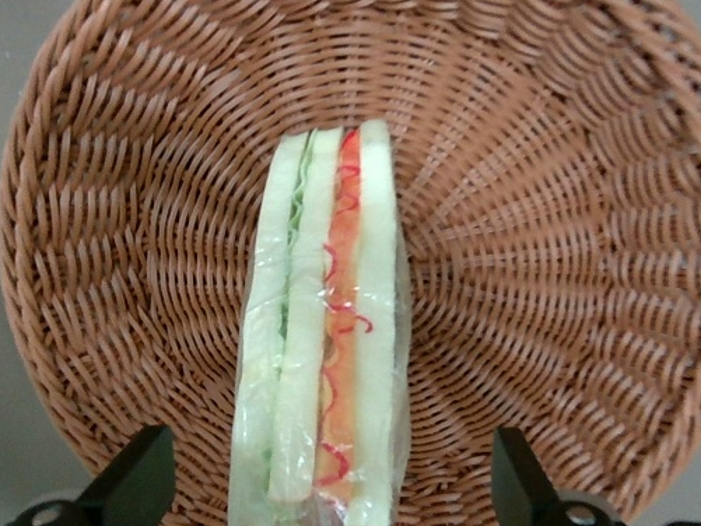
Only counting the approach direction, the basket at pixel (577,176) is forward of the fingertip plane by 0.084 m.
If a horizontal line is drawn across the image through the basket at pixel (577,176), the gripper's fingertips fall below it.
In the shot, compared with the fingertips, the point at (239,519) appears lower.
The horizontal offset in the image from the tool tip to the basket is 0.099 m right.
